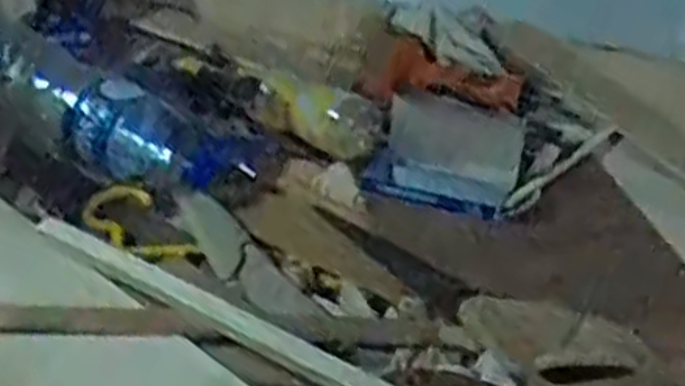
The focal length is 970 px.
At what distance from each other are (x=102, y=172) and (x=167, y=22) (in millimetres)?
411

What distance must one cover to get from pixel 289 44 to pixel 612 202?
54.3 centimetres

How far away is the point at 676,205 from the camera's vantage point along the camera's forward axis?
972 mm

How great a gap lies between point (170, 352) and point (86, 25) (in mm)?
756

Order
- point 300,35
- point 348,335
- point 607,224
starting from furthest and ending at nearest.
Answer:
point 300,35
point 607,224
point 348,335

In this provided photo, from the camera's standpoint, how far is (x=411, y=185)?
0.902 meters

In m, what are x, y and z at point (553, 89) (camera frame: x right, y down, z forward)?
(0.237, -0.116, 1.083)

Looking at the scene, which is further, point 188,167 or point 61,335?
point 188,167

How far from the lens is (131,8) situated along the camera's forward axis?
1332mm

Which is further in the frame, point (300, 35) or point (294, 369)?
point (300, 35)

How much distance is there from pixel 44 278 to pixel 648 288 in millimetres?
513

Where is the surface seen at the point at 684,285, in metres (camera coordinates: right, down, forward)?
(0.302, 0.082, 0.847)

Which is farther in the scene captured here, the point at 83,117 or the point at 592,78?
the point at 592,78

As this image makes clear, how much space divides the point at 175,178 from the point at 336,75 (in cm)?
40.7

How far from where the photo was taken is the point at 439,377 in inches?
25.91

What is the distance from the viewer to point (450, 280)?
79.5 centimetres

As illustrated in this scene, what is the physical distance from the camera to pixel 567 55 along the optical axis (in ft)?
3.477

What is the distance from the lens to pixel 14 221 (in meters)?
0.840

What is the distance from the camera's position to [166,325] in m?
0.716

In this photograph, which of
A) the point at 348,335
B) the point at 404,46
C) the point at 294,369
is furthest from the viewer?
the point at 404,46

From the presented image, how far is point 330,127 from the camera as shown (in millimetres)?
962

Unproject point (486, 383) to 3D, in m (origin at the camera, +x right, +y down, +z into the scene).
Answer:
(0.097, 0.128, 0.653)

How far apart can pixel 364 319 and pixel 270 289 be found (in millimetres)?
93
